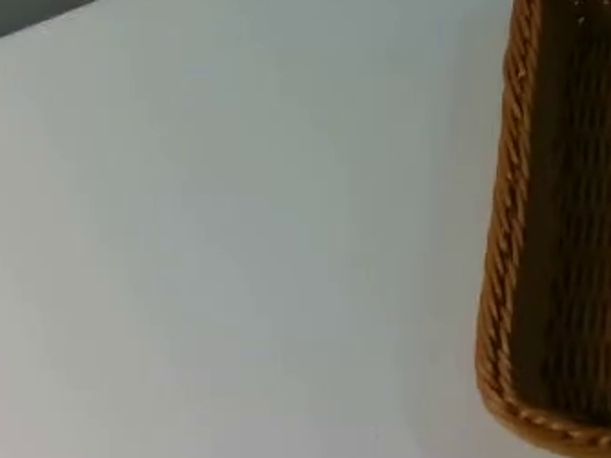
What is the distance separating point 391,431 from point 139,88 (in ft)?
0.833

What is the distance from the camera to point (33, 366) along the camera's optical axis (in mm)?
571

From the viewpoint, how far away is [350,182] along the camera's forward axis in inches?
23.89

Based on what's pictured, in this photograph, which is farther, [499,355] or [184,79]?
[184,79]

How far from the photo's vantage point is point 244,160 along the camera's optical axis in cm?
62.0

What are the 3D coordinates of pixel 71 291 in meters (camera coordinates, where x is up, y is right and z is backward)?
(-0.033, -0.123, -0.590)

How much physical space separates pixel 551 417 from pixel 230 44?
306 mm

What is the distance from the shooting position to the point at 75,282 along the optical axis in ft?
1.944

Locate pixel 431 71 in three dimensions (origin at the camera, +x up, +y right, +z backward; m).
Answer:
(0.091, 0.073, -0.638)

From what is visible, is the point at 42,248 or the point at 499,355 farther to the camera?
the point at 42,248

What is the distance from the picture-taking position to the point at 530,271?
52.6 centimetres

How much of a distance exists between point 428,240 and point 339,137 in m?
0.082

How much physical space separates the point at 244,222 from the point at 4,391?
0.150 meters

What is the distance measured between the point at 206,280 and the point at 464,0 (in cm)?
23.2

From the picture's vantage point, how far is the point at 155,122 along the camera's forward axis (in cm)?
63.8

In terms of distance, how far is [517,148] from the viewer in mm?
535

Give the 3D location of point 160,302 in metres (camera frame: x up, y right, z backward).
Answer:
(-0.038, -0.075, -0.582)

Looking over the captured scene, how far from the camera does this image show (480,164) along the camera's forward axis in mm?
605

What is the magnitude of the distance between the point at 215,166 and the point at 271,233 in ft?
0.181

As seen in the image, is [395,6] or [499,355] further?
[395,6]

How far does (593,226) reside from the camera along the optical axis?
0.573 meters
